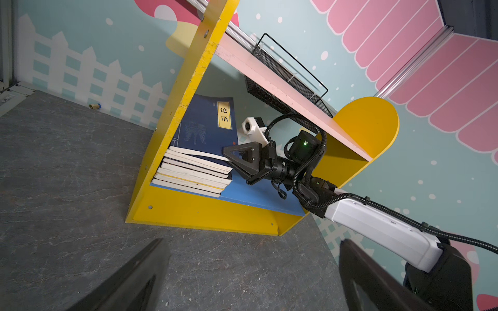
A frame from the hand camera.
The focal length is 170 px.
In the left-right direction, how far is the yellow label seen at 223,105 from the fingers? left 6.6 cm
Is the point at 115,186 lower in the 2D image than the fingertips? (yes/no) no
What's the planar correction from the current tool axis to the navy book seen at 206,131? left 9.1 cm and down 4.1 cm
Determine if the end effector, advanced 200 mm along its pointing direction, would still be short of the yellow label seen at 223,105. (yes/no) yes
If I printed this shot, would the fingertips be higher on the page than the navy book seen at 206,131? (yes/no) no
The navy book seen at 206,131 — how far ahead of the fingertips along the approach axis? 28.0 cm
